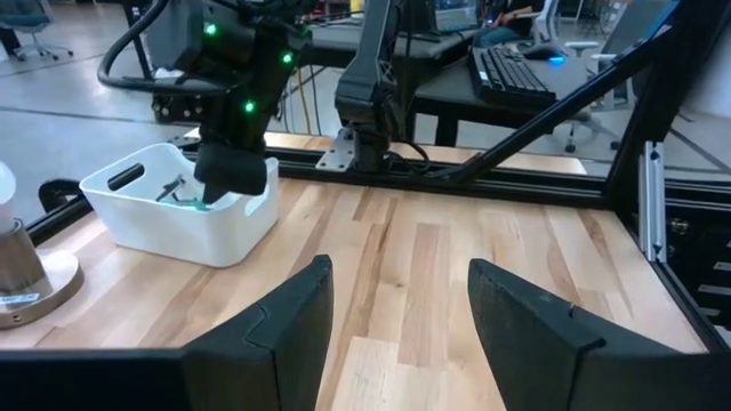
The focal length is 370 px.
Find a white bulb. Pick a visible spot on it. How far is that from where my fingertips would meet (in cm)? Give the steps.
Where the fingertips would meet: pixel (402, 273), depth ≈ 11.0 cm
White bulb: pixel (6, 175), depth ≈ 32.1 cm
Ahead = object depth - fingertip depth = 32.1 - 11.0 = 21.1 cm
Right of the fingertips ≈ -32.8 cm
Down from the fingertips ≈ -4.9 cm
Distance = √(ahead² + right² + down²) = √(21.1² + (-32.8)² + (-4.9)²) = 39.3 cm
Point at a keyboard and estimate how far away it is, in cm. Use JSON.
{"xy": [506, 83], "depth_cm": 74.3}
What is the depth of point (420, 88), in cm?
87.1
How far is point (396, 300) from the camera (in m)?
0.38
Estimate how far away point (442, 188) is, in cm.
56.9
